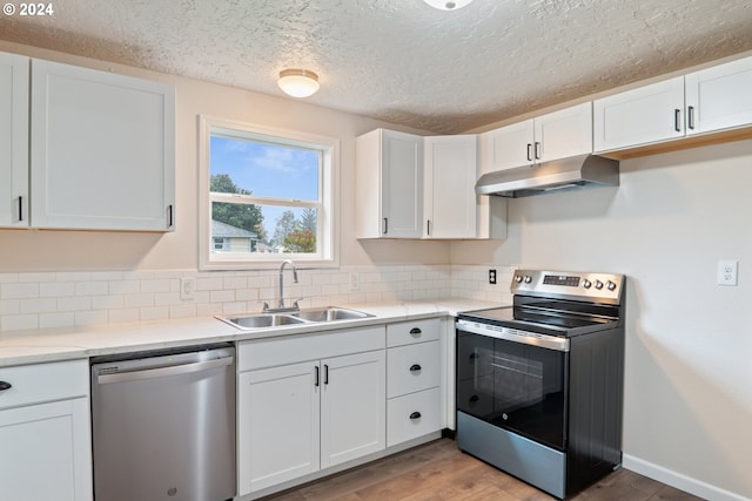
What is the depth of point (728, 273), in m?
2.19
